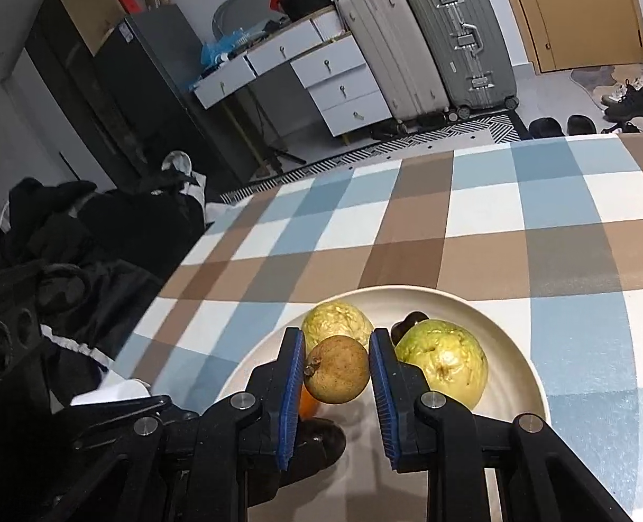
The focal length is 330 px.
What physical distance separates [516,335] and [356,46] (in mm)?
1700

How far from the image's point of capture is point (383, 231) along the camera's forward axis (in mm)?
300

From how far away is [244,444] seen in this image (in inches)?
2.63

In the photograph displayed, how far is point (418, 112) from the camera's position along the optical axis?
1.562 meters

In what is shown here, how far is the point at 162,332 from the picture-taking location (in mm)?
372

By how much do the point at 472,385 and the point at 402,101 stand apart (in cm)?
172.6

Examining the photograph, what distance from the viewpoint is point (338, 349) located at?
123 mm

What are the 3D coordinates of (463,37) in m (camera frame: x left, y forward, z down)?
(-0.661, 1.160, -1.067)

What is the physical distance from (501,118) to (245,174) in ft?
5.656

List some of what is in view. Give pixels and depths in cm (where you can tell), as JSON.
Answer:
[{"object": "checked table", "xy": [585, 239], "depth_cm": 17.9}, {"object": "wrinkled yellow-green fruit", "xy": [336, 323], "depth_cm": 17.9}, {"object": "smoother yellow-green fruit", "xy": [442, 362], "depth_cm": 13.1}, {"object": "cream plate", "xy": [513, 352], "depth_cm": 13.7}, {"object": "brown round fruit", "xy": [336, 370], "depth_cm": 11.8}, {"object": "small dark fruit", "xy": [407, 322]}]

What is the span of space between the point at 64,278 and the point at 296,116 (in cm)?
218.7

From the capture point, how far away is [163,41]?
173.2 cm

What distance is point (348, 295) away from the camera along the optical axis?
0.729 ft

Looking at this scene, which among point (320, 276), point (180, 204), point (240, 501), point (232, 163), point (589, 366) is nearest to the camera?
point (240, 501)

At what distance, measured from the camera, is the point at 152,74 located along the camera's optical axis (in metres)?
1.748

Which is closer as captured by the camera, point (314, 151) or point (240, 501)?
point (240, 501)

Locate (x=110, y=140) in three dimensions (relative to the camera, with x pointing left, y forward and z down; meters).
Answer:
(1.899, 2.306, -1.066)

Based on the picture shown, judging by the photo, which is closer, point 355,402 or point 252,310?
point 355,402
